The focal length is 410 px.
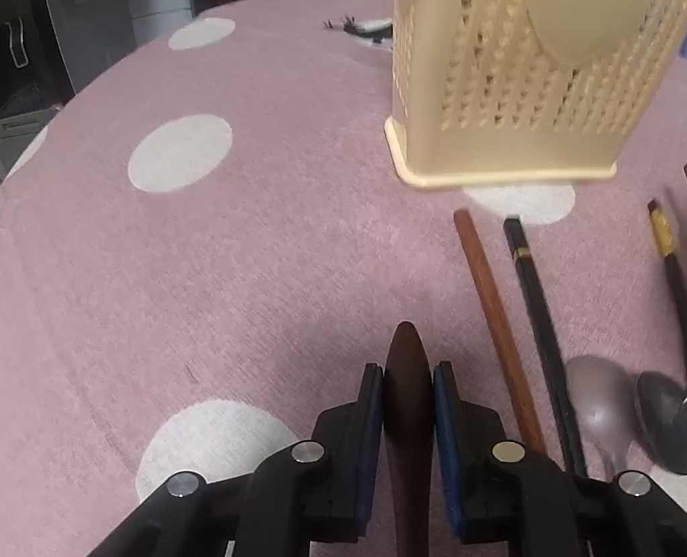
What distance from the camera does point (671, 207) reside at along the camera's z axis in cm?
18.2

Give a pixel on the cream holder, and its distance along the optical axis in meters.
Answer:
(513, 90), 0.148 meters

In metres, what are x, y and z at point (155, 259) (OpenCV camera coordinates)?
(-0.089, -0.009, 0.178)

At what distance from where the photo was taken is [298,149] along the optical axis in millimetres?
214

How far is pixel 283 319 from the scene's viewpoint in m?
0.157

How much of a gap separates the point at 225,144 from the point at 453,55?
0.139 m

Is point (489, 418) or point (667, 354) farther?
point (667, 354)

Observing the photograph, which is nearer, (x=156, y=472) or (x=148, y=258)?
(x=156, y=472)

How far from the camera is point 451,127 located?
16.6cm

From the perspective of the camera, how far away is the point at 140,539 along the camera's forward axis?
53mm

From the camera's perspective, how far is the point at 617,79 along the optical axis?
14.1cm

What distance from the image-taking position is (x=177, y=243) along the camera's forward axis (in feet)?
0.598

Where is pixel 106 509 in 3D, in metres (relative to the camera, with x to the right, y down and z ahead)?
(-0.092, 0.084, 0.117)

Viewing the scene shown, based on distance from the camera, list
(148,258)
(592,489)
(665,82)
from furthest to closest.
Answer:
(665,82), (148,258), (592,489)

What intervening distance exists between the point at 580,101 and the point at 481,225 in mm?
78

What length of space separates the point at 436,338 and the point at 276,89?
7.76 inches

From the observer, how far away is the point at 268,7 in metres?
0.353

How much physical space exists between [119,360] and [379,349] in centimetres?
10.7
